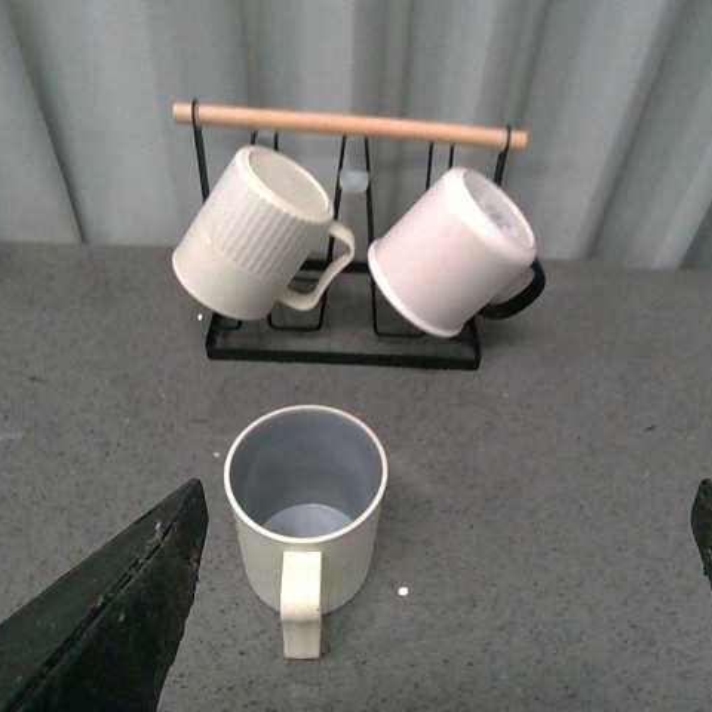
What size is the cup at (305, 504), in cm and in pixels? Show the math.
Physical span ≈ 12.7 cm
Endpoints: (305, 405), (305, 657)
Apparent span = 657 - 405 = 252 px
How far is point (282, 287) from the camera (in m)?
0.426
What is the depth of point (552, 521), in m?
0.397
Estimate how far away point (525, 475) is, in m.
0.422
